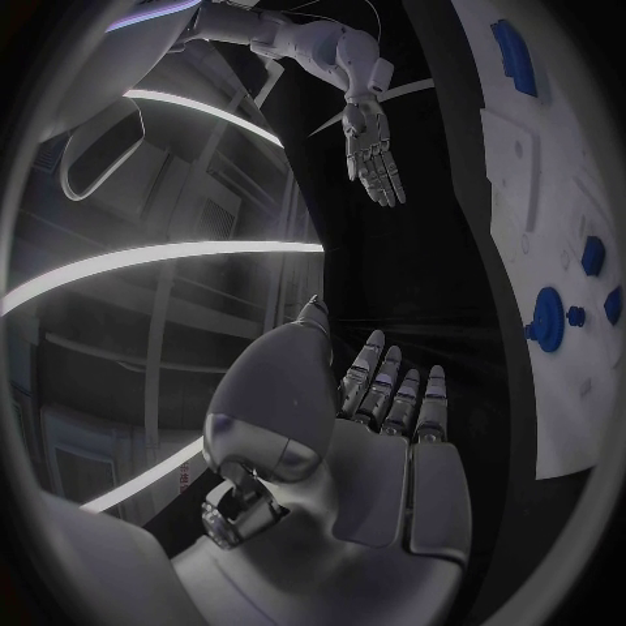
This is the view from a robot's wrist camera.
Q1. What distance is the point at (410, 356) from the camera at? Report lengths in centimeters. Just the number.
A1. 98.8

